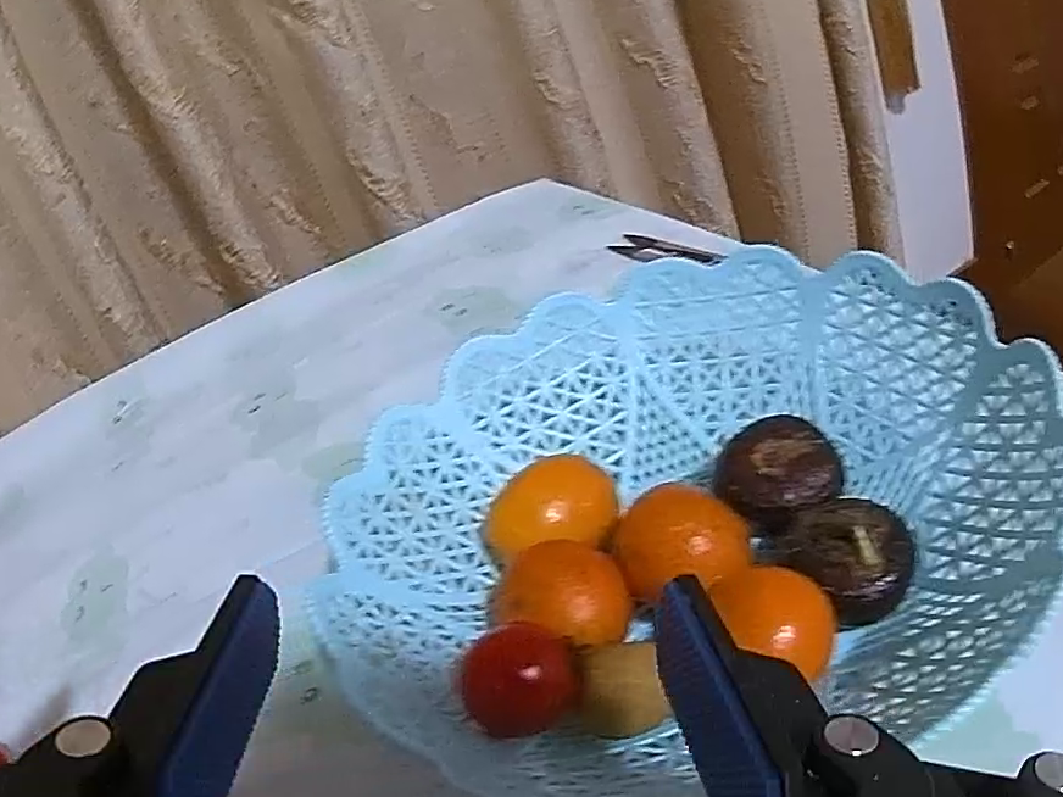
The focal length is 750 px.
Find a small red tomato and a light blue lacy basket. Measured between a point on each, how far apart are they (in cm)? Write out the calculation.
Small red tomato: pixel (518, 683), depth ≈ 16.8 cm
Light blue lacy basket: pixel (945, 419), depth ≈ 19.6 cm
Offset in the image plane ≈ 14.9 cm
Depth offset = 19.6 - 16.8 = 2.8 cm
Total distance = √(offset in the image plane² + depth offset²) = √(14.9² + 2.8²) = 15.2 cm
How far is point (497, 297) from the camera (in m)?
0.450
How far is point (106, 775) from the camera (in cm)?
6.9
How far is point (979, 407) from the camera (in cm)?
18.3
